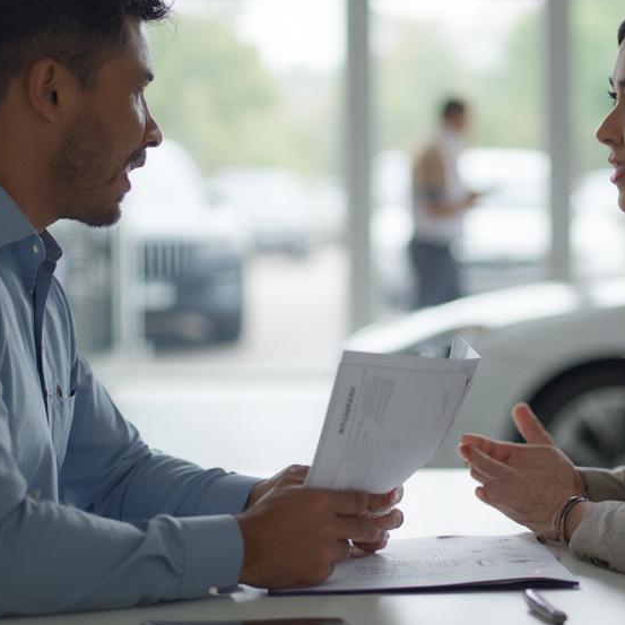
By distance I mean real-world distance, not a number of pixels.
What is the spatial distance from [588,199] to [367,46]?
1.66 m

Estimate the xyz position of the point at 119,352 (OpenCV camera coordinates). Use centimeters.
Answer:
(-121, 25, 915)

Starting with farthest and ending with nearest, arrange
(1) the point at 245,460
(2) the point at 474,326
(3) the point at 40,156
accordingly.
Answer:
(1) the point at 245,460 > (2) the point at 474,326 > (3) the point at 40,156

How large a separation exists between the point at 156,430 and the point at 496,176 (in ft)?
9.46

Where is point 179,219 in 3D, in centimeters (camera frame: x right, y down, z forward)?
(-84, -59, 914)

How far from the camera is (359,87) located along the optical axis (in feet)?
29.2

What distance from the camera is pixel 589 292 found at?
4897mm

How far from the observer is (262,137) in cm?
919

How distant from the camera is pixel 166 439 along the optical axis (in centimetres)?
687

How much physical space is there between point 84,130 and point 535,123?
7.25m

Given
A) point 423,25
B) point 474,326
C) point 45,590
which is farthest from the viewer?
point 423,25

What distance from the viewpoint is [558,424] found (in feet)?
15.5

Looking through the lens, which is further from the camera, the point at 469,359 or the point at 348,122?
the point at 348,122

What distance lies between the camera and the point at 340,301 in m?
9.13

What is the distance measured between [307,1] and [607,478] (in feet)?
23.8

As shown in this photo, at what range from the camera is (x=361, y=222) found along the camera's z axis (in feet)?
29.5

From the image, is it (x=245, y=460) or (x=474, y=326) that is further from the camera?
(x=245, y=460)

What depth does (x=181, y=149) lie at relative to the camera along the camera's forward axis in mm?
9187

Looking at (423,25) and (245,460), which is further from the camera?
(423,25)

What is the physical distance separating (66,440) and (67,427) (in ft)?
0.07

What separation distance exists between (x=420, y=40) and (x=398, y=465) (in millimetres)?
7458

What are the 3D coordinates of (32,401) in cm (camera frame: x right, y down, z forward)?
(-34, 11, 177)

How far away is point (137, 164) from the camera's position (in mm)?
1961
